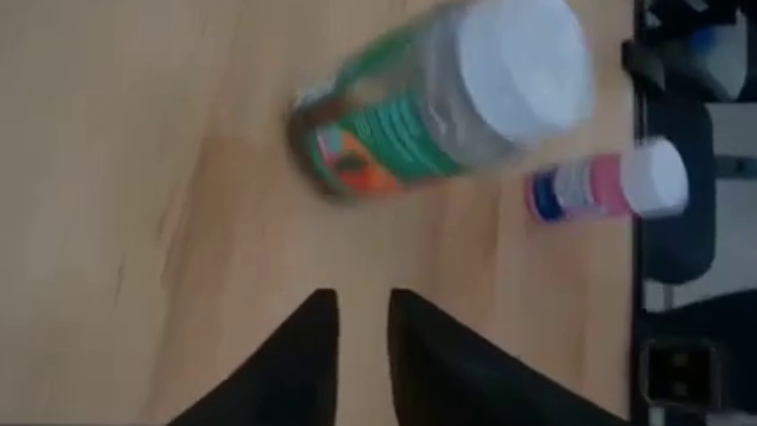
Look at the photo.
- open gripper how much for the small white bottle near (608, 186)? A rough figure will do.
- Roughly 3 cm
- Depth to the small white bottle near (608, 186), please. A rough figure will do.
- Roughly 31 cm
